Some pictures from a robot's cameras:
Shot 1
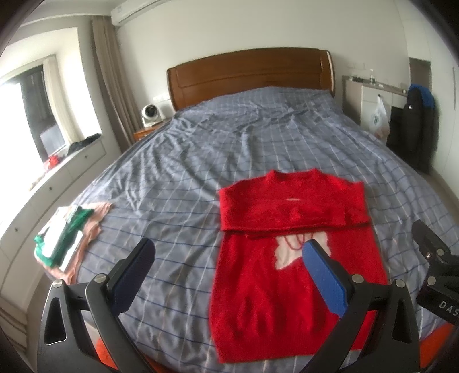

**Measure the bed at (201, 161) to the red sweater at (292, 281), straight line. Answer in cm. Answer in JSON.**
{"estimate_cm": 57.3}

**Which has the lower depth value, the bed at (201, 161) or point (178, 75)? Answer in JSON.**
{"estimate": "bed at (201, 161)"}

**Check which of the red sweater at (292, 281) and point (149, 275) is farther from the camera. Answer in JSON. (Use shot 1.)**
{"estimate": "point (149, 275)"}

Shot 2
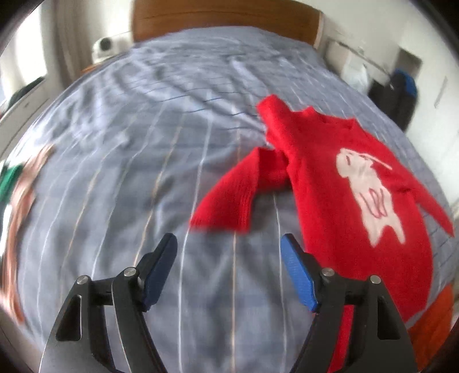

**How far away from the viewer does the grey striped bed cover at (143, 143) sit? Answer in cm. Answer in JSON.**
{"estimate_cm": 24.6}

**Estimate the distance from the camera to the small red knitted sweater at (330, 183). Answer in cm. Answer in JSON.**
{"estimate_cm": 23.0}

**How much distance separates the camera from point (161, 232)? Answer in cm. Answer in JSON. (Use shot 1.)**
{"estimate_cm": 42.6}

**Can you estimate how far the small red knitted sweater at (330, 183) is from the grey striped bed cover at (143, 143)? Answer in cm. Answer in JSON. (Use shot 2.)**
{"estimate_cm": 28.8}

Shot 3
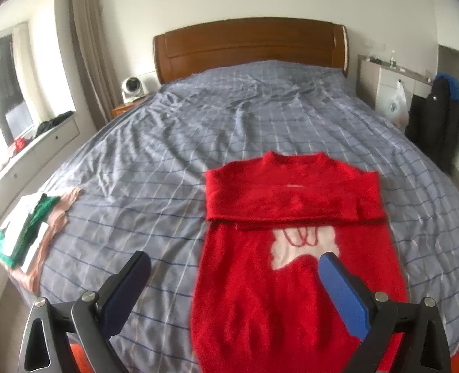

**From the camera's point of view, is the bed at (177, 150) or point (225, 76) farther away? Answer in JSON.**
{"estimate": "point (225, 76)"}

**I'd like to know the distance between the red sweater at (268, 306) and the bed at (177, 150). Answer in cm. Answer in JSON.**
{"estimate_cm": 51.9}

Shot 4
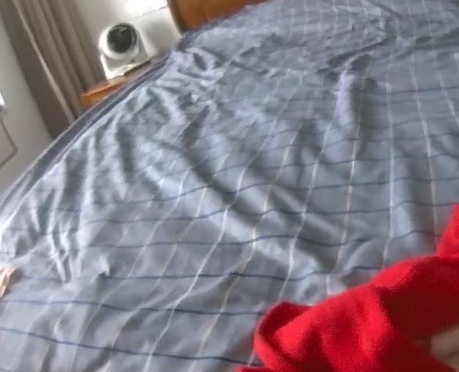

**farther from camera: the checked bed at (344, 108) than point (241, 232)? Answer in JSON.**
{"estimate": true}

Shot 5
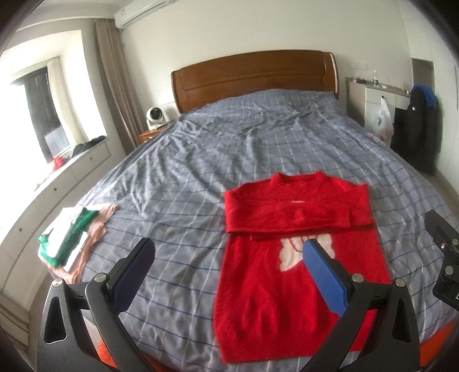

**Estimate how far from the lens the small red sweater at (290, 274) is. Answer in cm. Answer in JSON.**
{"estimate_cm": 28.7}

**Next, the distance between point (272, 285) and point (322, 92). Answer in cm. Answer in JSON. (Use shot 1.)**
{"estimate_cm": 176.5}

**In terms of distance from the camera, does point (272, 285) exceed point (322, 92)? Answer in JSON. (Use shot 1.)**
{"estimate": false}

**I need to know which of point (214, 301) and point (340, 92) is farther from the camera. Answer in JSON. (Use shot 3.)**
{"estimate": "point (340, 92)"}

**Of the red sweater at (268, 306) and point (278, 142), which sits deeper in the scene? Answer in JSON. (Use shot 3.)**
{"estimate": "point (278, 142)"}

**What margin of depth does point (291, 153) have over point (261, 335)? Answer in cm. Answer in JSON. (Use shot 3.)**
{"estimate_cm": 33.2}

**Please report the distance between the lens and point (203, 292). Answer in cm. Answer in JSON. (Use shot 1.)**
{"estimate_cm": 28.9}

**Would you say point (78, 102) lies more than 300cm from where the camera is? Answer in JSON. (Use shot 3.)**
{"estimate": false}

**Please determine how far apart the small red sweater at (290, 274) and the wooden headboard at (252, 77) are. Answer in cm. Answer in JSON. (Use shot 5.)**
{"estimate_cm": 184.4}

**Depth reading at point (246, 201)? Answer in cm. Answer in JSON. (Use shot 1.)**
{"estimate_cm": 45.8}

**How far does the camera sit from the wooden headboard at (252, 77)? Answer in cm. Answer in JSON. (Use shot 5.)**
{"estimate_cm": 155.4}

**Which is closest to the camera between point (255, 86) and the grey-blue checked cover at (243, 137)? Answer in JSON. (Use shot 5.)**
{"estimate": "grey-blue checked cover at (243, 137)"}

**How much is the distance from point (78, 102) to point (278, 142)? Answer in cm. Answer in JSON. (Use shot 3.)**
{"estimate_cm": 229.1}

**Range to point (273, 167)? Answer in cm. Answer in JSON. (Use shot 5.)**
{"estimate_cm": 60.8}

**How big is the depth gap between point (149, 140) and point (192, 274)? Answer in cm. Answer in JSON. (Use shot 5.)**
{"estimate_cm": 94.3}

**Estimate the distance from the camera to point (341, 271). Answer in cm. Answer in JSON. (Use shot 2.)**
{"estimate_cm": 15.9}

